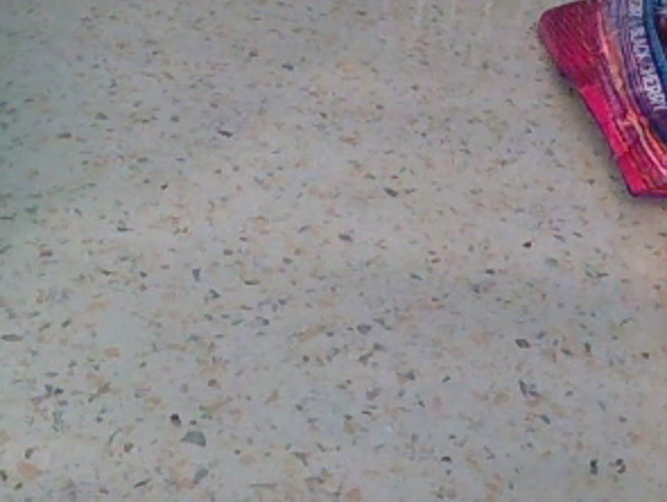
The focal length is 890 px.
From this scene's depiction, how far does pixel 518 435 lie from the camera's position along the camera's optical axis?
0.213m

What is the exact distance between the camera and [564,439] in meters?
0.214

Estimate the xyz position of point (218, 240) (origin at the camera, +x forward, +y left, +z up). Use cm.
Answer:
(25.1, 3.3, 0.3)

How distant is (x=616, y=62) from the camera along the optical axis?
30.5 cm

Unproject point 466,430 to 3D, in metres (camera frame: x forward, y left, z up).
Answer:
(0.213, -0.032, -0.044)

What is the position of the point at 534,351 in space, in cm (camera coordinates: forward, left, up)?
(23.4, -5.3, -2.7)

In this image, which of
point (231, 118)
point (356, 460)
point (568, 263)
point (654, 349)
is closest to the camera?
point (356, 460)

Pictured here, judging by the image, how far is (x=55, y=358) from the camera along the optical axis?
0.215 m

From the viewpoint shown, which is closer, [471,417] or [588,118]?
[471,417]

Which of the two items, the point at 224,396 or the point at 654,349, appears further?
the point at 654,349

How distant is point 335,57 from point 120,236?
0.397ft

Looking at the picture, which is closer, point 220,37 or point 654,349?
point 654,349

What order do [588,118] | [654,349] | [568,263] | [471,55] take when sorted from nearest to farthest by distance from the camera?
[654,349]
[568,263]
[588,118]
[471,55]

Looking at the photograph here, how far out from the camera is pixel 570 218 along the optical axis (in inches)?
10.89

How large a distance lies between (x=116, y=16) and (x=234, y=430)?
191 mm

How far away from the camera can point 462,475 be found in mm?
203

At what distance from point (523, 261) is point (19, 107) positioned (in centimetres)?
16.6

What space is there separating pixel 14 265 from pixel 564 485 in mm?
151

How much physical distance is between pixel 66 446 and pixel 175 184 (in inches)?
3.77

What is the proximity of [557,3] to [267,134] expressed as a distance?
0.162 meters

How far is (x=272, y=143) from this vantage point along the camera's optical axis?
0.287 meters

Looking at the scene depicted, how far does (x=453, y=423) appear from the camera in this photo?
21.4cm

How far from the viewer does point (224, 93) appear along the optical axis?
30.4 cm
